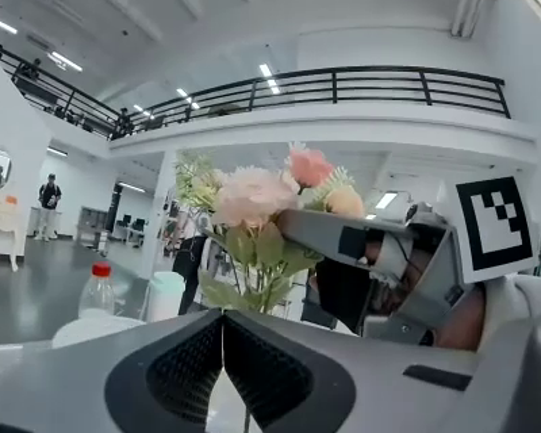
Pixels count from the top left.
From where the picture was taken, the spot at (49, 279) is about 167 cm away.
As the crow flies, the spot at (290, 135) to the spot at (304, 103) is 80 cm.
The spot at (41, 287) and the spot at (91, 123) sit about 450 cm from each other.
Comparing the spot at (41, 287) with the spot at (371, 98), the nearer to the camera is the spot at (41, 287).
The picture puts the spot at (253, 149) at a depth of 311 cm.
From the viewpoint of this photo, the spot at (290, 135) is 272 cm away.
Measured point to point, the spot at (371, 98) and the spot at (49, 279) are 515 cm apart.
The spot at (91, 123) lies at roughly 371 cm from the camera.
